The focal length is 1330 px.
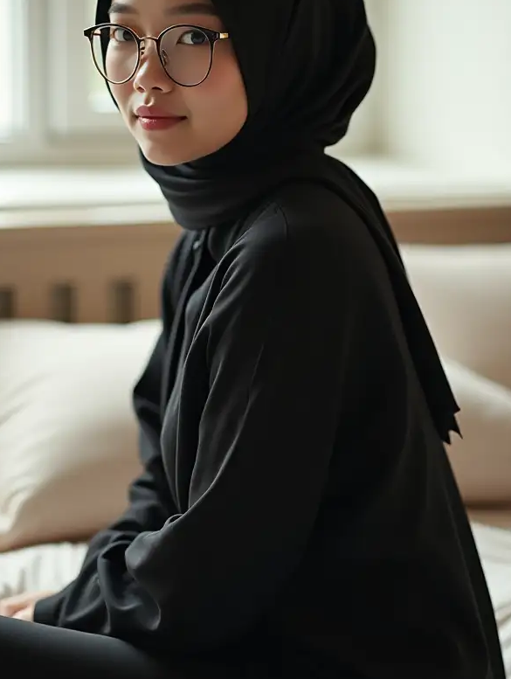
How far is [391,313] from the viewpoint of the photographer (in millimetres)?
1112

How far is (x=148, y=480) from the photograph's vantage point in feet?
4.55

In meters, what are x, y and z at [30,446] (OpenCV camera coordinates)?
(-0.31, 0.15, 1.81)

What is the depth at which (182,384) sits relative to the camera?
1145 millimetres

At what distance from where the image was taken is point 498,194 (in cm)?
238

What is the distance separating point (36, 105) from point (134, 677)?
162cm

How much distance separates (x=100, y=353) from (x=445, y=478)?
2.69ft

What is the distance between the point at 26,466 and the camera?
179cm

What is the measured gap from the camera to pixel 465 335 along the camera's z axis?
2.11 m

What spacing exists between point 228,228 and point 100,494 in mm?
676

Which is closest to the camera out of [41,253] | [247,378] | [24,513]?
[247,378]

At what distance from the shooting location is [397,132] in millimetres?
2779

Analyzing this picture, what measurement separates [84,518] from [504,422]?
1.97ft

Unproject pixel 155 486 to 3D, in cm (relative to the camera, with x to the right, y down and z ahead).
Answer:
(-10, 15, 138)

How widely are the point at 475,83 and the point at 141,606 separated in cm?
166

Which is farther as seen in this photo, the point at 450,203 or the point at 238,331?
the point at 450,203

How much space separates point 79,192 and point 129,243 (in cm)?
19

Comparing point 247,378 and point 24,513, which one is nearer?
point 247,378

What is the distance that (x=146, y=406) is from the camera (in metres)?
1.44

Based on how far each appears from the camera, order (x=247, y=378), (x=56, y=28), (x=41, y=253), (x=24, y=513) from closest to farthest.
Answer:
(x=247, y=378) < (x=24, y=513) < (x=41, y=253) < (x=56, y=28)

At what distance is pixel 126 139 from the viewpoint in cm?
258

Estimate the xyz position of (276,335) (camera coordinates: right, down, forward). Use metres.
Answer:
(0.02, 0.00, 1.06)

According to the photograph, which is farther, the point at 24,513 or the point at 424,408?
the point at 24,513
